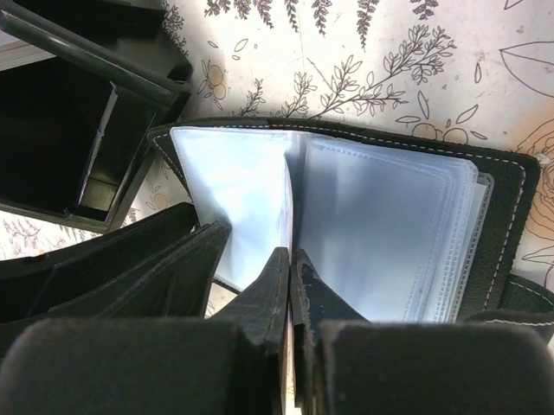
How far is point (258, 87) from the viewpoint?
0.556 feet

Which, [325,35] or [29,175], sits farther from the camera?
[29,175]

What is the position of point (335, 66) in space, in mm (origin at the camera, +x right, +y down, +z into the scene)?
(23, -55, 144)

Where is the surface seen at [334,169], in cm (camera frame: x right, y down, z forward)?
(2.3, -1.5, 15.1)

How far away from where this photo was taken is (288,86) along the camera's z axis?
15.9 cm

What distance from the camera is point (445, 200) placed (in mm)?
126

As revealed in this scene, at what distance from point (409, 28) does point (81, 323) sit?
130mm

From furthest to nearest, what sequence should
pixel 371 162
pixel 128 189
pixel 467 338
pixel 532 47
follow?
pixel 128 189 > pixel 371 162 > pixel 532 47 > pixel 467 338

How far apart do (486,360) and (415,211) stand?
0.110 metres

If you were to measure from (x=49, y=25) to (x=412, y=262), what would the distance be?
157mm

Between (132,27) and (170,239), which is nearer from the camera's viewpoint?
(132,27)

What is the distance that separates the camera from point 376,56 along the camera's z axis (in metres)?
0.133

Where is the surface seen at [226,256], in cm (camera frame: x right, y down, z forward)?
(-2.7, 2.7, 20.6)

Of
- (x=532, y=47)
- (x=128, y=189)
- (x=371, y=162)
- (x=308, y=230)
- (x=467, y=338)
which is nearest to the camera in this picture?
(x=467, y=338)

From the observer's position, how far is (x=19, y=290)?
0.543 feet

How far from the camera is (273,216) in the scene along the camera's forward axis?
0.175m

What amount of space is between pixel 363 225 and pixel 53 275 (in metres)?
0.140

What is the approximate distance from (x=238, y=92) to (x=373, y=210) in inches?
3.33

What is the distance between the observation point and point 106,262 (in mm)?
187

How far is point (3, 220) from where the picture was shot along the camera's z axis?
0.460 m

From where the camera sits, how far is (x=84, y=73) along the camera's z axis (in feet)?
0.819

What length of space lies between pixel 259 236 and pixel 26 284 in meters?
0.104

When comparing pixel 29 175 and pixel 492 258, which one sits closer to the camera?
pixel 492 258

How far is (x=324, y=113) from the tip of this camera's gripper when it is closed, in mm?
60

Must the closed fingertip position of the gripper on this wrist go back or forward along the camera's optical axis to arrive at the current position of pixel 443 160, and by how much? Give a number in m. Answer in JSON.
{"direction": "back", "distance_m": 0.026}

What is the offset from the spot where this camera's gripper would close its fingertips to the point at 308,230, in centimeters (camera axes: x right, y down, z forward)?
(0.8, -1.0, 1.7)

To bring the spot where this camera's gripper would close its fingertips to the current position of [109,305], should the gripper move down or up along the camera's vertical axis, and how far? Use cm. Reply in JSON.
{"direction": "down", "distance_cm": 1.8}
